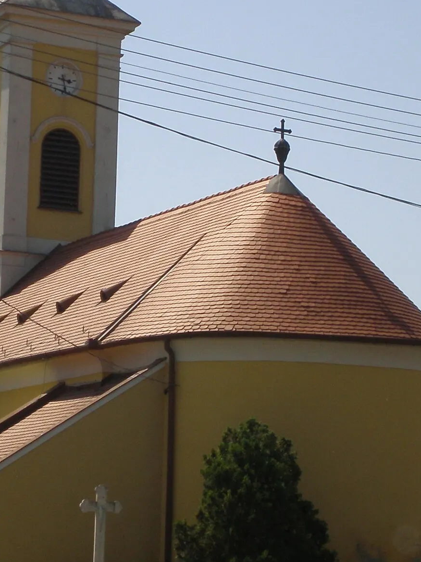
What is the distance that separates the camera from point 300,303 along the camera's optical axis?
27031 millimetres

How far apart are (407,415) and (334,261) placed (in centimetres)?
321

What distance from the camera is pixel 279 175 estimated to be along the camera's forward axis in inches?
1195

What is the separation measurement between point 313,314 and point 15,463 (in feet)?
18.7

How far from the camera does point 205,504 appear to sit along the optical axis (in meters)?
24.4

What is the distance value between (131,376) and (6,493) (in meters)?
3.32

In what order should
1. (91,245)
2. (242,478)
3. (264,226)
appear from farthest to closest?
(91,245) → (264,226) → (242,478)

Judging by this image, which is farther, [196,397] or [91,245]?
[91,245]

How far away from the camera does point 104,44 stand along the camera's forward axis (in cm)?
3905

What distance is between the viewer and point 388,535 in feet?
86.7

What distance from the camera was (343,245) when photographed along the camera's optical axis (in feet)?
96.1

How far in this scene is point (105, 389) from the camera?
92.3 feet

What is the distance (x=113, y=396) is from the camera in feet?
87.8

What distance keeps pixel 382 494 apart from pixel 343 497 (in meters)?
0.73

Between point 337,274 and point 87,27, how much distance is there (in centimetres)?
1349

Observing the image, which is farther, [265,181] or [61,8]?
[61,8]

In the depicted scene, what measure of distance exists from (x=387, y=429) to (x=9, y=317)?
1168 cm

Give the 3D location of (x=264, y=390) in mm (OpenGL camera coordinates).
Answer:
(912, -1860, -26351)

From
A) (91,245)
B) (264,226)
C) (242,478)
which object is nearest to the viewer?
(242,478)

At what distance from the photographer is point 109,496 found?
87.2ft

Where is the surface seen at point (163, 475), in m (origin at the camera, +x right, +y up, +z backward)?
(-0.83, -3.39, -27.08)

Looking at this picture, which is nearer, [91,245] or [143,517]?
[143,517]

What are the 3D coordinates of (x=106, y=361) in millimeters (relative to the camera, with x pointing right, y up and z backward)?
(-1937, -1496, -28745)
